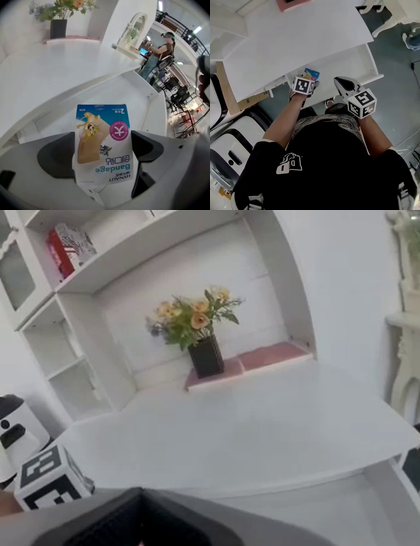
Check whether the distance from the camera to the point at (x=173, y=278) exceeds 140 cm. no
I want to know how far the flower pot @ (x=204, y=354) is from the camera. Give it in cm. 61.2 cm
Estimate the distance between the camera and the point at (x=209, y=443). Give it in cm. 36.3 cm
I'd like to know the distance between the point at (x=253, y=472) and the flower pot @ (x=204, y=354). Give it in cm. 41.3 cm
